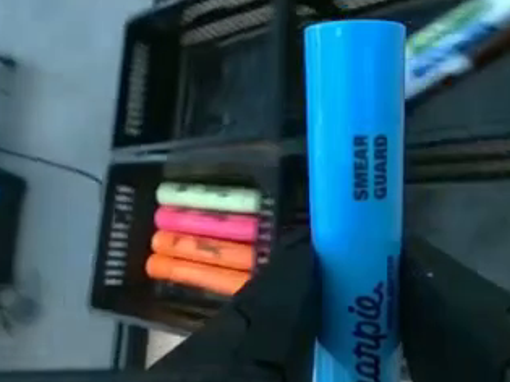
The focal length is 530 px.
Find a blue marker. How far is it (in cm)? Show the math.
Pixel: (355, 216)
Opposite edges: (311, 233), (402, 233)
Size in pixels = 402 - 311 = 91 px
Physical size ~ 1.6 cm
Depth = focal length * physical size / size in pixels = 530 * 1.6 / 91 = 9.3 cm
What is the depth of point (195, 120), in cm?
42.0
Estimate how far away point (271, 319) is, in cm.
7.0
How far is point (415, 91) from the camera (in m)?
0.295
